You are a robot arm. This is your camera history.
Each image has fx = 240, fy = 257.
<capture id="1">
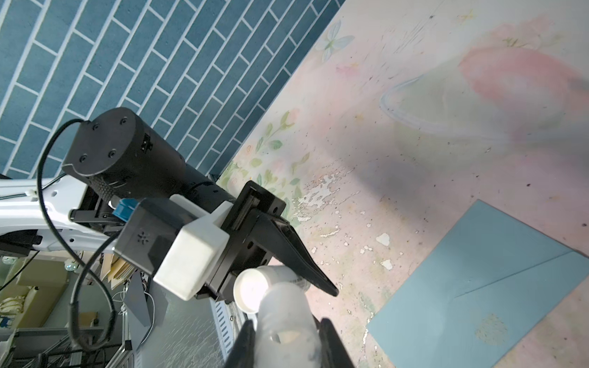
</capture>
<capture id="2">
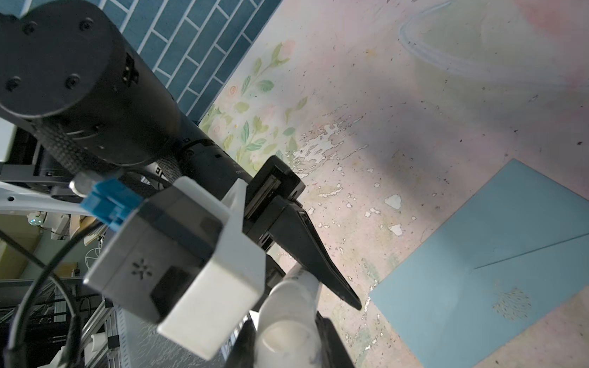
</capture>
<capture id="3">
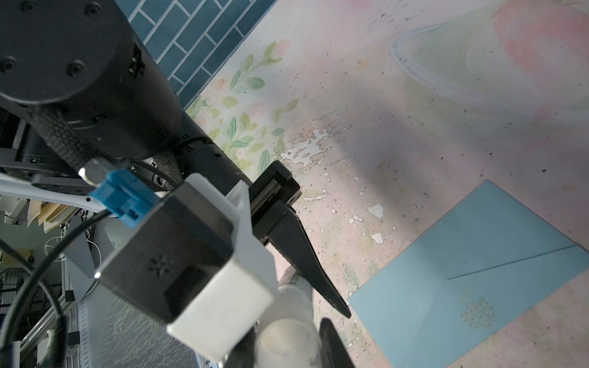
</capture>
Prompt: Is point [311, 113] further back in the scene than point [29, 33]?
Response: Yes.

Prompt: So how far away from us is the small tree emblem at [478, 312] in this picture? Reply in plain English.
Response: The range from the camera to the small tree emblem at [478, 312] is 0.262 metres.

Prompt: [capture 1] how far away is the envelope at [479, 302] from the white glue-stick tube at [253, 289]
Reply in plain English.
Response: A straight line from the white glue-stick tube at [253, 289] to the envelope at [479, 302] would be 0.287 metres long.

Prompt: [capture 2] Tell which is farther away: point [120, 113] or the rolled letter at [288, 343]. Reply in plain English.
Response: Comparing point [120, 113] with the rolled letter at [288, 343], the object at greater depth is point [120, 113].

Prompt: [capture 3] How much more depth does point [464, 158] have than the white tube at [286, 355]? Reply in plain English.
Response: Measured from the camera, point [464, 158] sits behind the white tube at [286, 355] by 0.234 metres.

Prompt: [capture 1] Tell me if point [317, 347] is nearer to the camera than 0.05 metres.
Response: No.

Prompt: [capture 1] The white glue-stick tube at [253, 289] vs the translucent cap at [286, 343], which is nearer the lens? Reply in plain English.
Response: Between the white glue-stick tube at [253, 289] and the translucent cap at [286, 343], the one closer to the camera is the translucent cap.

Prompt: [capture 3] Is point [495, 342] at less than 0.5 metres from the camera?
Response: Yes.

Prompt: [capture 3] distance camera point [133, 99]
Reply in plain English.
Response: The range from the camera to point [133, 99] is 0.111 metres.

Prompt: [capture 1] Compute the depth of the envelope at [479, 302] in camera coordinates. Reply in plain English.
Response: Seen from the camera, the envelope at [479, 302] lies at a depth of 0.279 metres.

